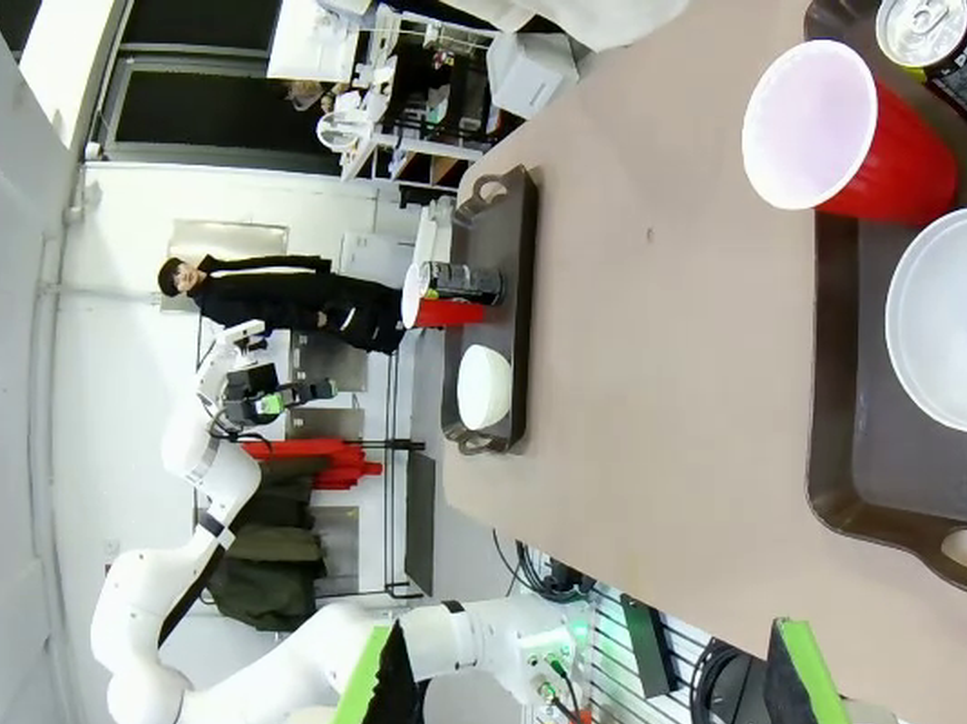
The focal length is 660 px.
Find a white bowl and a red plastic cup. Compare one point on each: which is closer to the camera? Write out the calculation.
White bowl: pixel (487, 372), depth ~ 86.4 cm
Red plastic cup: pixel (833, 144), depth ~ 31.2 cm
Compare the depths: 31.2 < 86.4
Closer to the camera: red plastic cup
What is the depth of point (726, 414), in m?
0.527
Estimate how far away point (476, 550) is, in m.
3.366
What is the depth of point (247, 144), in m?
3.707
